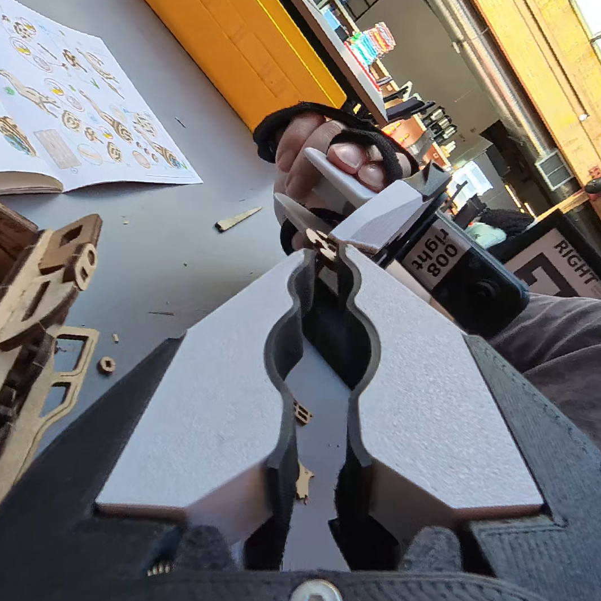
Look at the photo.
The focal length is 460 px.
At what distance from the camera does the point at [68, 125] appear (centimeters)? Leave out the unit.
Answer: 27.1
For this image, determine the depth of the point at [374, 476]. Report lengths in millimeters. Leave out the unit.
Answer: 70
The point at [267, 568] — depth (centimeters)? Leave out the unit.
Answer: 21.4
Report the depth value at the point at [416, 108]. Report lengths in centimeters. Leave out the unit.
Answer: 217.1
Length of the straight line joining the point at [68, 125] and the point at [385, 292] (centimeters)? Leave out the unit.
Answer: 24.5
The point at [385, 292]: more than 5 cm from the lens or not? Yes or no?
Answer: yes
